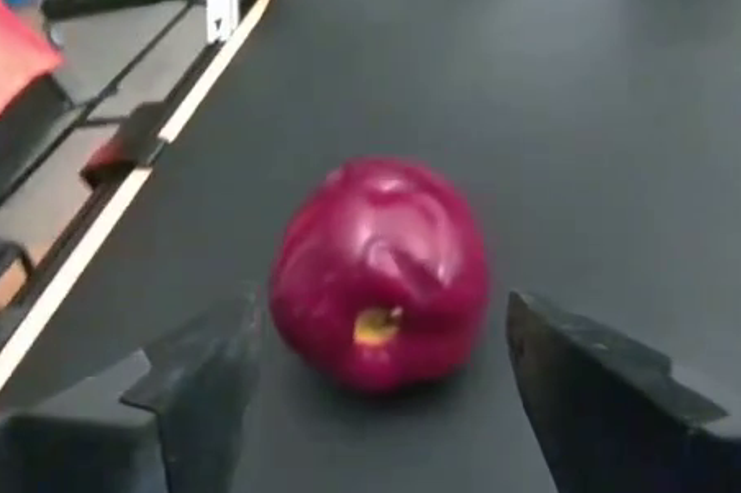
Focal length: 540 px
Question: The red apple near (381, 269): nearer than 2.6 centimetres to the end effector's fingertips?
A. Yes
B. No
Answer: B. No

